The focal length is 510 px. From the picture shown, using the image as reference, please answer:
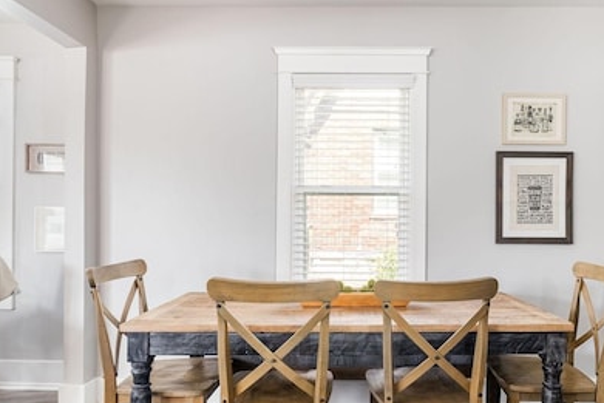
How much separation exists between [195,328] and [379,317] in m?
0.79

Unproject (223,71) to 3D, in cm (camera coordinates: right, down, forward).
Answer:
(-51, -85, 351)

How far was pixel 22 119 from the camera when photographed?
3.94m

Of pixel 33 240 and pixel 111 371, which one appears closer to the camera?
pixel 111 371

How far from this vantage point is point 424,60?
333 cm

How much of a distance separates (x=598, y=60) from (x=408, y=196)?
1.54 meters

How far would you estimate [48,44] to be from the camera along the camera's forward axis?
3.96 m

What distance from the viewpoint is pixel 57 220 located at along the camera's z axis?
387 cm

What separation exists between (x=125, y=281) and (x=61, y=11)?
170 cm

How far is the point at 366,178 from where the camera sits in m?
3.36

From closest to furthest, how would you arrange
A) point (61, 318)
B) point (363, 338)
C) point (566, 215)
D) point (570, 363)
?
1. point (363, 338)
2. point (570, 363)
3. point (566, 215)
4. point (61, 318)

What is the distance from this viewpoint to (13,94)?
155 inches

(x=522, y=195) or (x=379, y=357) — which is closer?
(x=379, y=357)

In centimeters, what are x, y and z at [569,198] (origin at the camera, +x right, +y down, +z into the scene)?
(174, -2, 316)

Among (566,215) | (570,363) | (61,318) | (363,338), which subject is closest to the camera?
(363,338)

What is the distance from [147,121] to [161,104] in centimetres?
15

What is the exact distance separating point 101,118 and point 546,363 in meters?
3.10

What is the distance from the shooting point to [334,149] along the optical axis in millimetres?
3401

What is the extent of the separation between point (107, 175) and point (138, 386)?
6.01 ft

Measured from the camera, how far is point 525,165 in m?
3.20

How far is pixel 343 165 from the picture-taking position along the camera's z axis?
3.39m

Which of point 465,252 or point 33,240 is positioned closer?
point 465,252

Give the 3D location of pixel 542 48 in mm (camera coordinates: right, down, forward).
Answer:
(1594, -1007, 3267)
